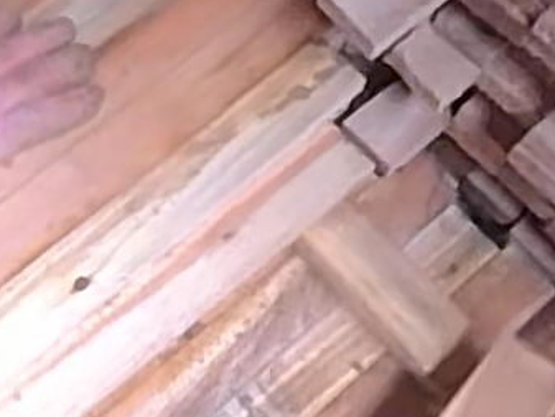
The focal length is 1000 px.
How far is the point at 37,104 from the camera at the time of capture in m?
0.578

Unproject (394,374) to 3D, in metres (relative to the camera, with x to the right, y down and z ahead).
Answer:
(0.068, 0.101, 0.646)

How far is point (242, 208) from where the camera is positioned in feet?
1.990

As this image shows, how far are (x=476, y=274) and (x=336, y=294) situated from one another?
0.321 ft

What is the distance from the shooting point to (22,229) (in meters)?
0.571

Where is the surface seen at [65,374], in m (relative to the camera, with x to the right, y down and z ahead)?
(-0.122, 0.096, 0.570)

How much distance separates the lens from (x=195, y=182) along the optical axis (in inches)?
23.20

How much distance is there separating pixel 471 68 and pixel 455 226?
0.444ft

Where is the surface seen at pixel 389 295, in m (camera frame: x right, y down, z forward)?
(0.064, 0.051, 0.630)

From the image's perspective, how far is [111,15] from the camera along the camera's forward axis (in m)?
0.623

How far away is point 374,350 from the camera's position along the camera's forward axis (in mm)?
650

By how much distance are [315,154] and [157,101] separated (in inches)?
4.10

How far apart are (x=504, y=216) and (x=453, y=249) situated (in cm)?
5.0

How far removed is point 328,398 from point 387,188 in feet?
0.493

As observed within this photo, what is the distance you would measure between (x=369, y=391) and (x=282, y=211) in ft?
0.402

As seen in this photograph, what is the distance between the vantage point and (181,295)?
1.951 feet

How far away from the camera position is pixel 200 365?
2.096 feet

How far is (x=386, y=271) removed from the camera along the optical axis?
0.633 m
